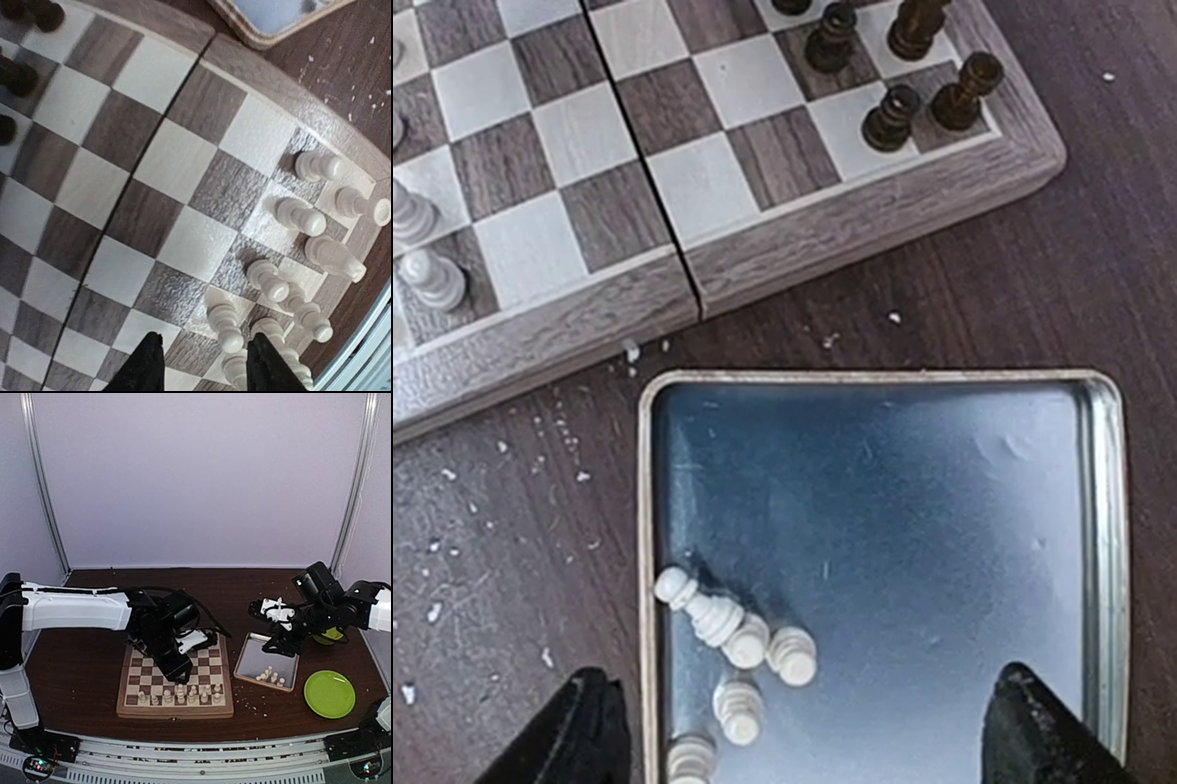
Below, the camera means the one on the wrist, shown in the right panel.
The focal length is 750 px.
Q1. What is the forward (approach-axis) distance from the jaw tips to the metal tray at 1047,442 in mm? Reply in plain English.
A1. 155 mm more.

Q2. Looking down from my wrist, is the metal tray at 1047,442 off to my left? (yes/no)
A2. no

